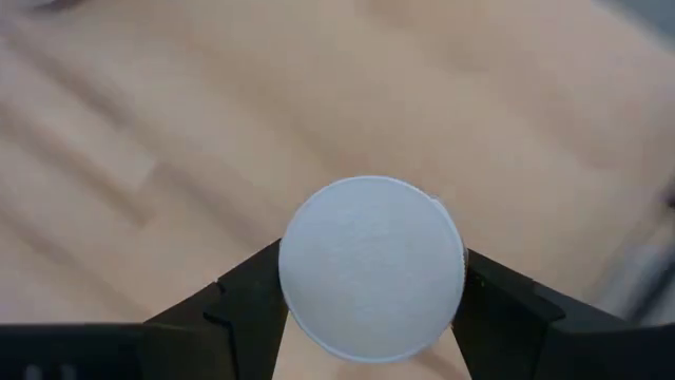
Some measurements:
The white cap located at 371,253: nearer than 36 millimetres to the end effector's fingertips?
yes
